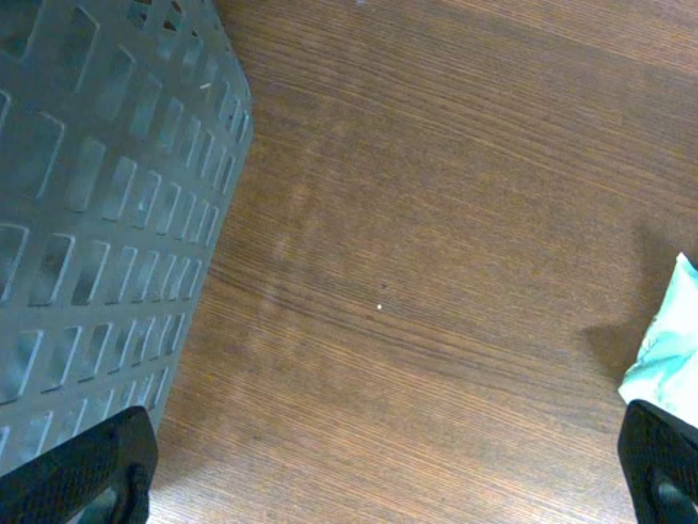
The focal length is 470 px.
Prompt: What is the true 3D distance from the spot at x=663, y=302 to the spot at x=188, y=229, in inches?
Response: 12.9 inches.

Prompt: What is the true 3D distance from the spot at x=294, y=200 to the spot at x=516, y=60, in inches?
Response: 8.1 inches.

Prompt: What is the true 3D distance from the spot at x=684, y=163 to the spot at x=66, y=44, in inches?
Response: 15.1 inches.

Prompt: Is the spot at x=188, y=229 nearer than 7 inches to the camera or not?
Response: Nope.

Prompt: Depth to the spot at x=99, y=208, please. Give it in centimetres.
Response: 21.2 centimetres.

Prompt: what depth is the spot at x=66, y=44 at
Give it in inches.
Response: 6.5 inches.

